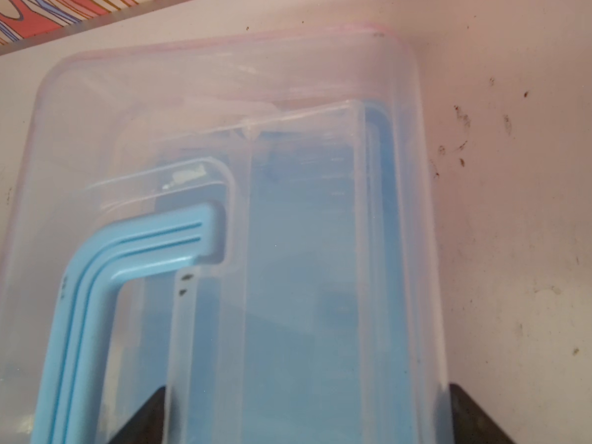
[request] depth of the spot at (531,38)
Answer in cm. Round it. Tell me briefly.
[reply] Its depth is about 21 cm.
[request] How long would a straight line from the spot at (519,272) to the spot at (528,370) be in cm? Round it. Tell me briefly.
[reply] The distance is about 5 cm.
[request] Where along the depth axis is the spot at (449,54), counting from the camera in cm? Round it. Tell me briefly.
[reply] The camera is 23 cm from the spot at (449,54).
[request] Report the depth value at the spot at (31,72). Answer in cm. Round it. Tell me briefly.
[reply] 46 cm, roughly.
